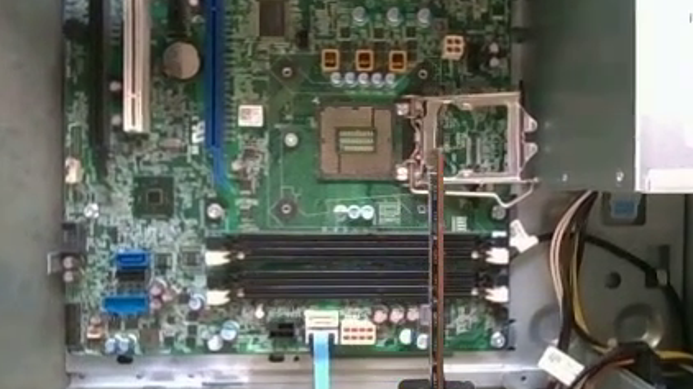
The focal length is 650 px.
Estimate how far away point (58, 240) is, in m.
0.346
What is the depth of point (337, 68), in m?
0.350
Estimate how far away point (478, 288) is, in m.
0.356
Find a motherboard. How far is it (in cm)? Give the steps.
Location: (268, 79)
Edge pixels: (67, 130), (525, 144)
Apparent span = √((525 - 67)² + (144 - 130)²) = 458 px
Actual span ≈ 24.5 cm
Distance from the camera = focal length · actual span / apparent span = 650 · 24.5 / 458 = 34.8 cm
